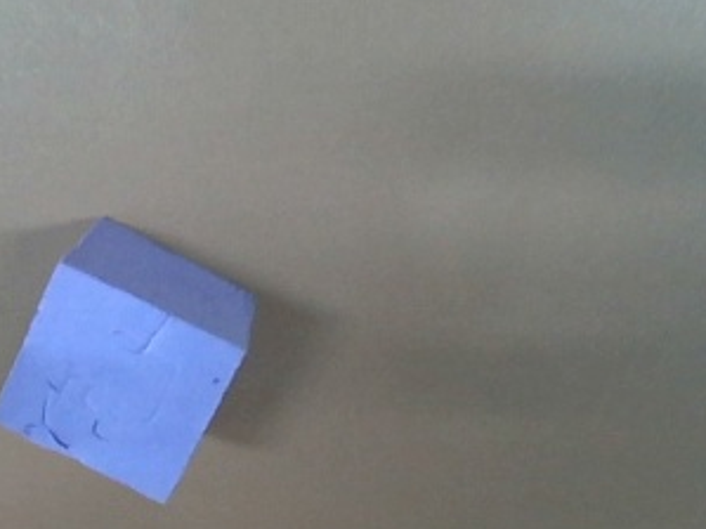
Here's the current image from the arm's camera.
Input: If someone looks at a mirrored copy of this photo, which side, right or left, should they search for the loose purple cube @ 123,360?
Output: Right
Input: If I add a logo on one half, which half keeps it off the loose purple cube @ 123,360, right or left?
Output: Right
